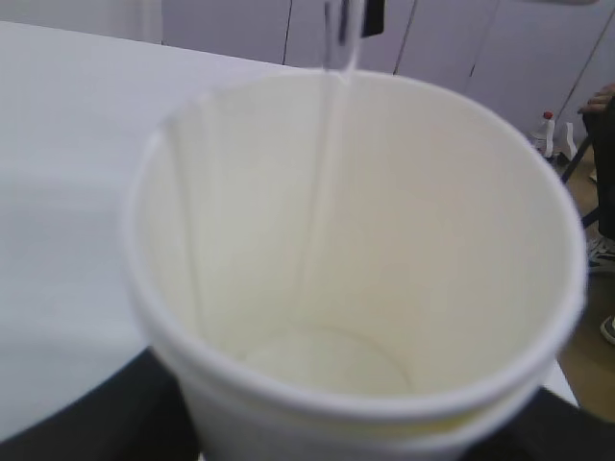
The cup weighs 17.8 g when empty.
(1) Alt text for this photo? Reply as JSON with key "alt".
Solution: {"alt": "Blurry close-up of a pale cup above a white surface, with a cluttered floor in the background"}
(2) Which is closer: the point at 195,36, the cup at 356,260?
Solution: The cup at 356,260.
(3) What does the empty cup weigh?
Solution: 17.8 g
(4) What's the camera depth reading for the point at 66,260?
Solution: 21.9 centimetres.
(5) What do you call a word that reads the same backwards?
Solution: A palindrome
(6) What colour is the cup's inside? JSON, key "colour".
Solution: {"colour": "cream"}
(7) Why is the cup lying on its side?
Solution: The cup isn't on its side; it's upright, with its open rim at the top.
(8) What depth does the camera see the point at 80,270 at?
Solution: 21.7 centimetres.
